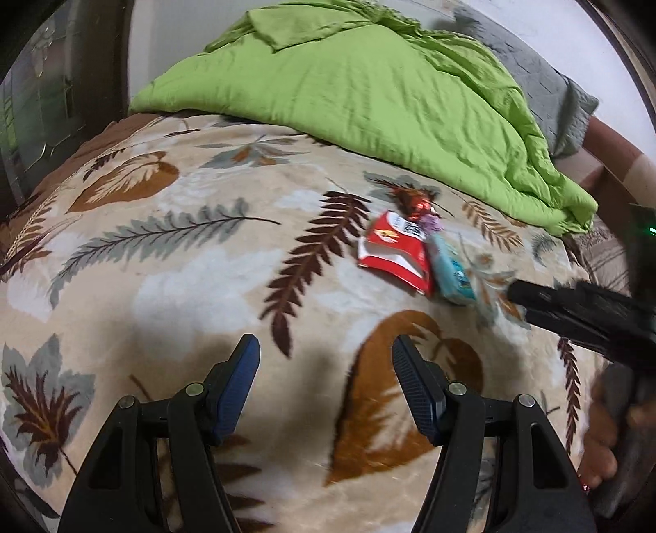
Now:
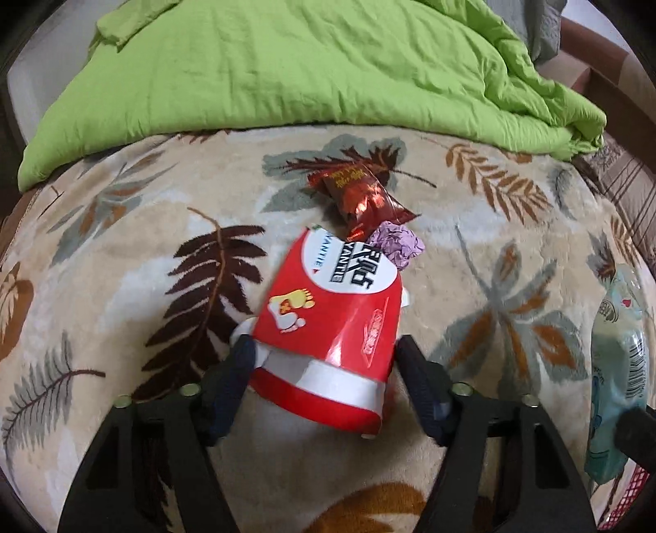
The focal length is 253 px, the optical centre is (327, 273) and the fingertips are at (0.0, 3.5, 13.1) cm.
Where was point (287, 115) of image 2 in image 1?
[377, 152]
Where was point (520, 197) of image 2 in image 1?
[503, 237]
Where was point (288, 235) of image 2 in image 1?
[381, 208]
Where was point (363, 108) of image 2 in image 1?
[422, 163]
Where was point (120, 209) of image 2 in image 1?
[269, 160]
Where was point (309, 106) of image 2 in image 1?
[392, 151]
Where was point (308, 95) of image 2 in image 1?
[393, 144]
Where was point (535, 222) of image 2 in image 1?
[508, 251]
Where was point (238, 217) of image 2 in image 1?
[355, 192]
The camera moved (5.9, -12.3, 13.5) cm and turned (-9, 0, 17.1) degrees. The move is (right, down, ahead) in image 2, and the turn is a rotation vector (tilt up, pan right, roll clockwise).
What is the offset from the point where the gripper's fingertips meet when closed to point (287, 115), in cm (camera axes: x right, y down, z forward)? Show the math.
In image 1: (377, 152)
Lens distortion: too large to triangulate
Depth ~ 24.8 cm
Right of the camera ~ -4.6 cm
Down from the camera ~ -18.2 cm
Offset = (right, down, depth) - fingertips = (-4.6, -18.2, 24.8) - (0.0, 3.5, 13.1) = (-4.6, -21.7, 11.7) cm
Between the fingers? no
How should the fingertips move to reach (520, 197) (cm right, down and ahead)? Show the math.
In image 1: (503, 237)
Lens distortion: too large to triangulate
Depth ~ 20.4 cm
Right of the camera ~ 20.8 cm
Down from the camera ~ -8.2 cm
Offset = (right, down, depth) - fingertips = (20.8, -8.2, 20.4) - (0.0, 3.5, 13.1) = (20.8, -11.7, 7.3) cm
Between the fingers? no
